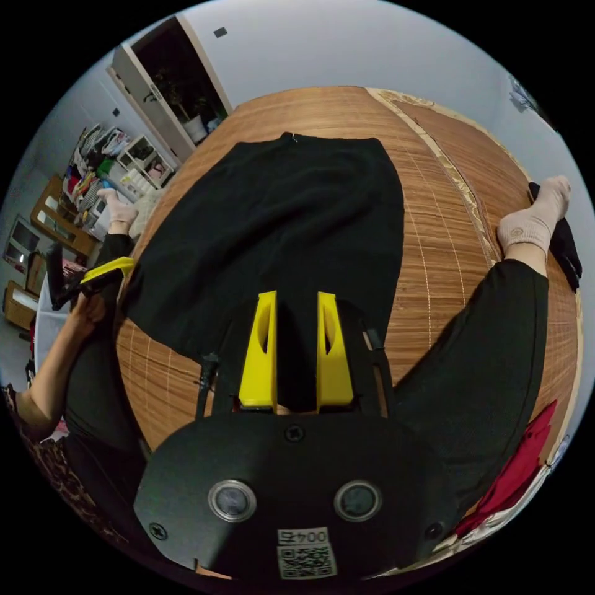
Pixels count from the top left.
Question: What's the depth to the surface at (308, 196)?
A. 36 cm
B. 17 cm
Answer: A. 36 cm

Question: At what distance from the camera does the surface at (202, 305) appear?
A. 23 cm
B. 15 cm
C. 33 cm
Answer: C. 33 cm

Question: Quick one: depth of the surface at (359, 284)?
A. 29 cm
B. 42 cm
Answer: A. 29 cm

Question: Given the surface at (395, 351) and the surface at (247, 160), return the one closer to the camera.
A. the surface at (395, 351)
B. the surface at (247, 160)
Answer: A. the surface at (395, 351)

